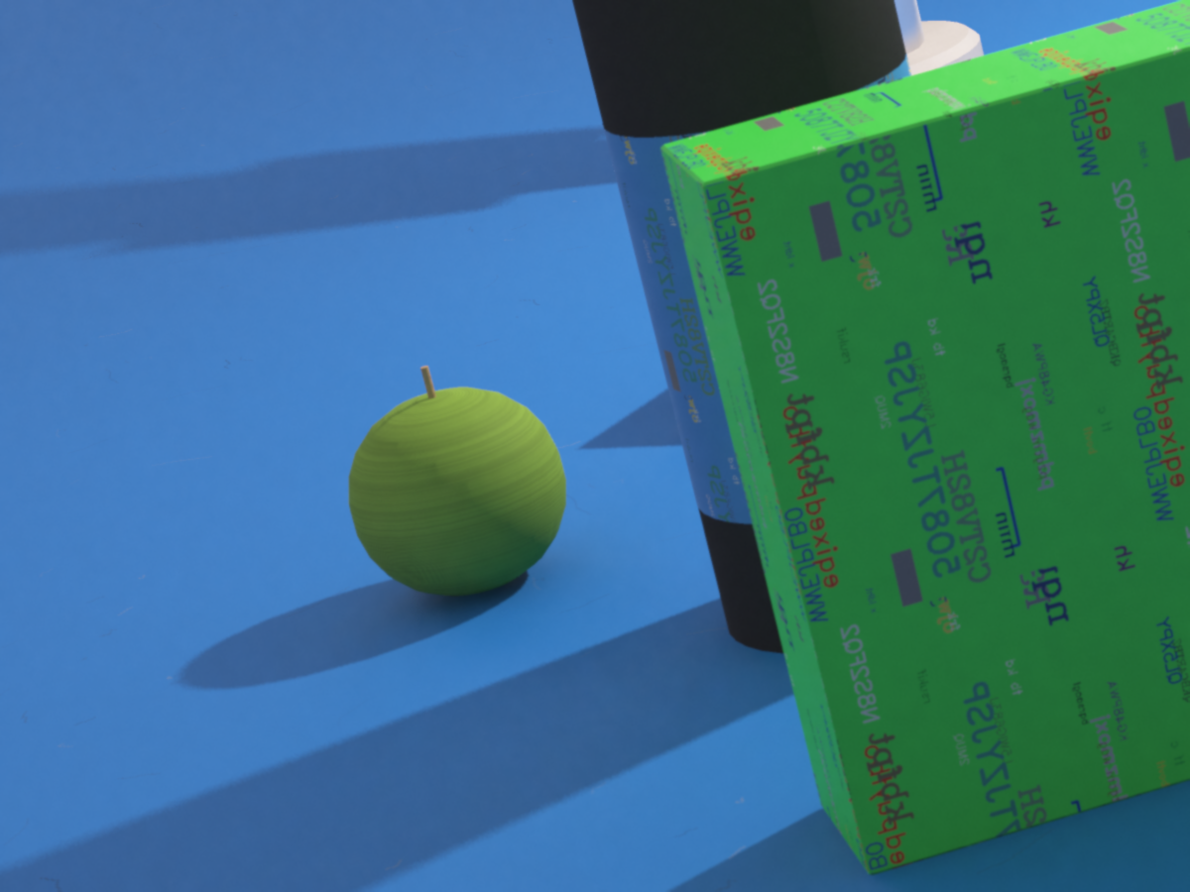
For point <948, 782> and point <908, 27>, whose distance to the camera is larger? Point <908, 27>.
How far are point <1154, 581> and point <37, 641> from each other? 0.48 meters.
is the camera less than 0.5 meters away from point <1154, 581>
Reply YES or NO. NO.
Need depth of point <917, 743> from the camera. 1.01 meters.
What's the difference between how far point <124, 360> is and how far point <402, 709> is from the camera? 0.50 meters.
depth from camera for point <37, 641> 1.37 meters.
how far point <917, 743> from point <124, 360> 0.76 meters.
